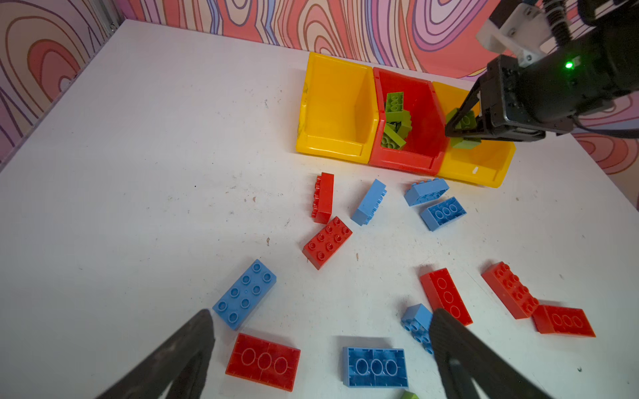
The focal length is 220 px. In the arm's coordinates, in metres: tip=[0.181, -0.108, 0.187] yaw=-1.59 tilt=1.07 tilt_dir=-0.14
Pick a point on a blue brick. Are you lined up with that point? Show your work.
Blue brick: pixel (243, 297)
Spot straight below the gripper: (284, 344)
Offset right in the picture ≈ -0.047 m
Offset up in the picture ≈ 0.040 m
Picture right, in the arm's axes = (cos(yaw), sin(yaw)) = (cos(-1.59), sin(-1.59)) = (-0.019, -1.000)
Picture up, in the arm's axes = (-sin(yaw), cos(yaw)) = (1.000, -0.019)
Move = offset right * picture right + offset up * picture up = -0.047 * (-0.019, -1.000) + 0.040 * (1.000, -0.019) = (0.041, 0.046) m
Goal = tip + move = (0.181, -0.108) + (0.041, 0.046) = (0.222, -0.062) m
Length of the move = sqrt(0.041^2 + 0.046^2) = 0.062 m
Lined up (within 0.02 m)? 0.062 >= 0.02, so no
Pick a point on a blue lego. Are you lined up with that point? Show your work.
Blue lego: pixel (373, 367)
Spot straight below the gripper: (284, 344)
Offset right in the picture ≈ 0.094 m
Offset up in the picture ≈ -0.020 m
Picture right, in the arm's axes = (cos(yaw), sin(yaw)) = (cos(-1.59), sin(-1.59)) = (-0.019, -1.000)
Picture up, in the arm's axes = (-sin(yaw), cos(yaw)) = (1.000, -0.019)
Move = offset right * picture right + offset up * picture up = 0.094 * (-0.019, -1.000) + (-0.020) * (1.000, -0.019) = (-0.022, -0.094) m
Goal = tip + move = (0.181, -0.108) + (-0.022, -0.094) = (0.159, -0.202) m
Length of the move = sqrt((-0.022)^2 + (-0.094)^2) = 0.097 m
Lined up (within 0.02 m)? 0.097 >= 0.02, so no
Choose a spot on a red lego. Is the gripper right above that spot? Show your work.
Red lego: pixel (263, 362)
Spot straight below the gripper: (284, 344)
Offset right in the picture ≈ -0.019 m
Offset up in the picture ≈ -0.014 m
Picture right, in the arm's axes = (cos(yaw), sin(yaw)) = (cos(-1.59), sin(-1.59)) = (-0.019, -1.000)
Picture up, in the arm's axes = (-sin(yaw), cos(yaw)) = (1.000, -0.019)
Move = offset right * picture right + offset up * picture up = -0.019 * (-0.019, -1.000) + (-0.014) * (1.000, -0.019) = (-0.014, 0.019) m
Goal = tip + move = (0.181, -0.108) + (-0.014, 0.019) = (0.167, -0.089) m
Length of the move = sqrt((-0.014)^2 + 0.019^2) = 0.024 m
Lined up (within 0.02 m)? 0.024 >= 0.02, so no
